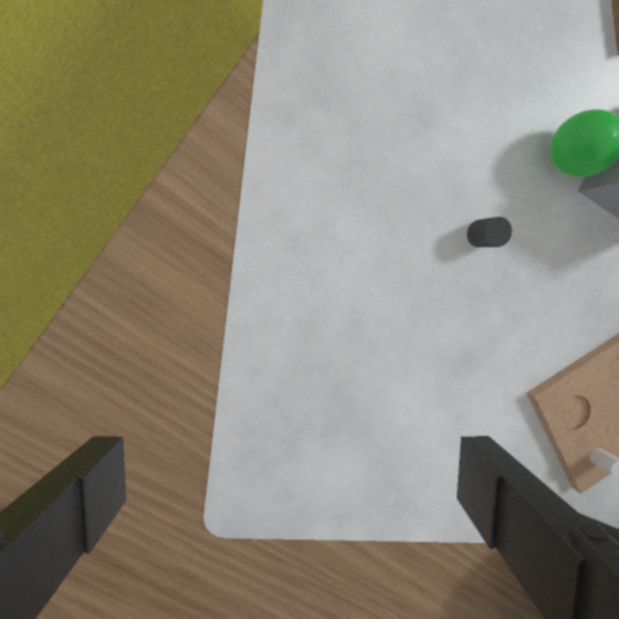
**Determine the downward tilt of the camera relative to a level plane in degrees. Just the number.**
78

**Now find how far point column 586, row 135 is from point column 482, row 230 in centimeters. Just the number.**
8

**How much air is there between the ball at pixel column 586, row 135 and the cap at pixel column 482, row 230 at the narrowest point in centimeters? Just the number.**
5

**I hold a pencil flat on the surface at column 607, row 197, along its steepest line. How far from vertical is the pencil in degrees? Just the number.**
0

